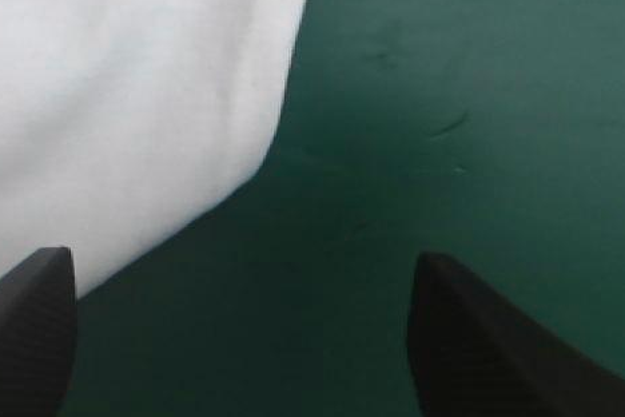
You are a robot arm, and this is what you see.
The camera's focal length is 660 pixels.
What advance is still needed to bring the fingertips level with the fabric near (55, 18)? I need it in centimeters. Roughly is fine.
4 centimeters.

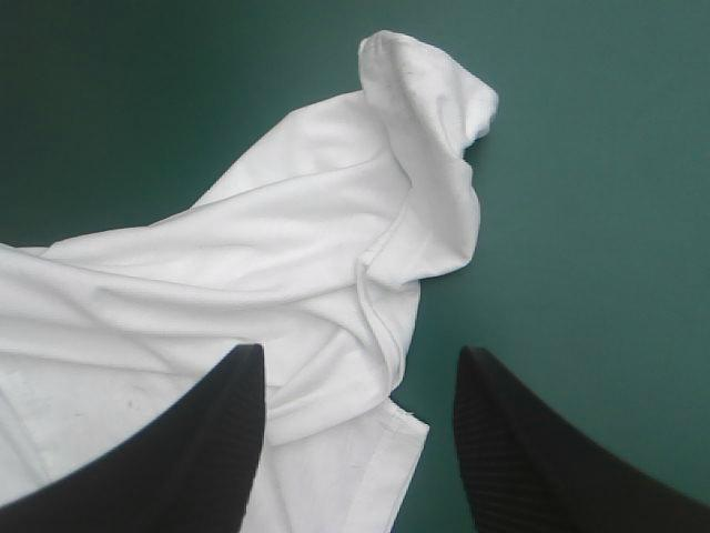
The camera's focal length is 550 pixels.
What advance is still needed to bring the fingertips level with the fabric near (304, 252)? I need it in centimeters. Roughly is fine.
22 centimeters.

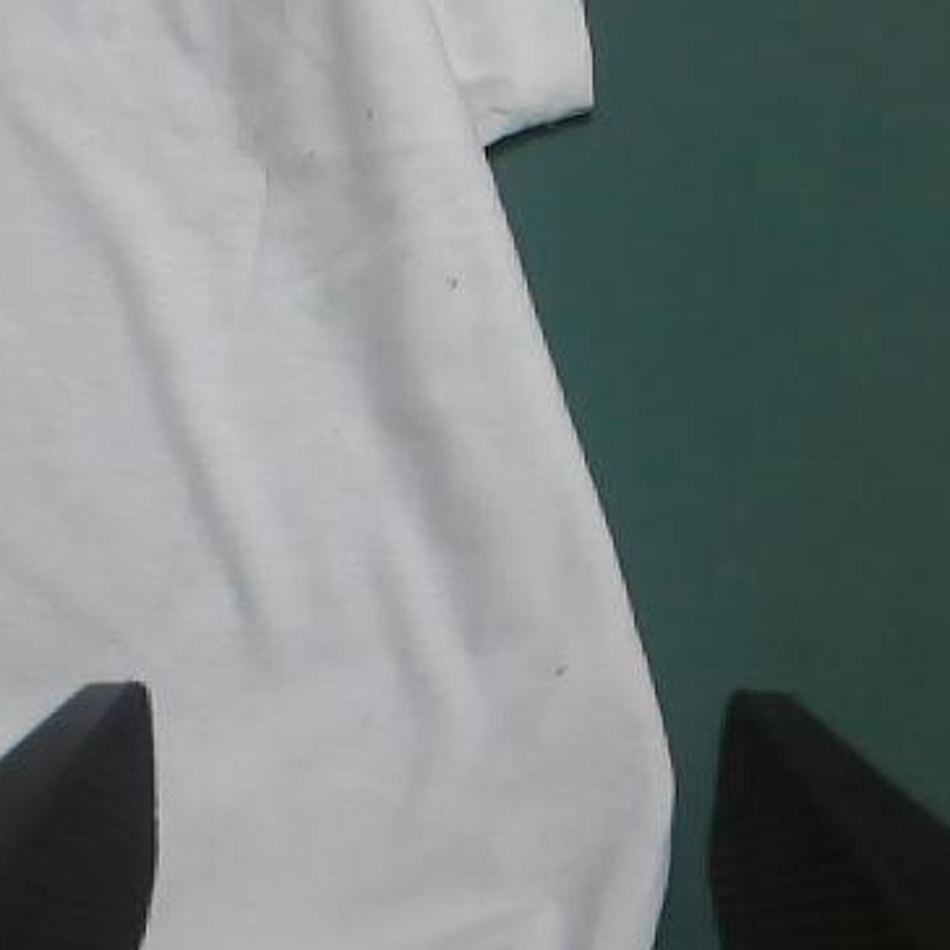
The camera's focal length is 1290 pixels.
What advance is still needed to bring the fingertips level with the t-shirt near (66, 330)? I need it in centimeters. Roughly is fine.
26 centimeters.

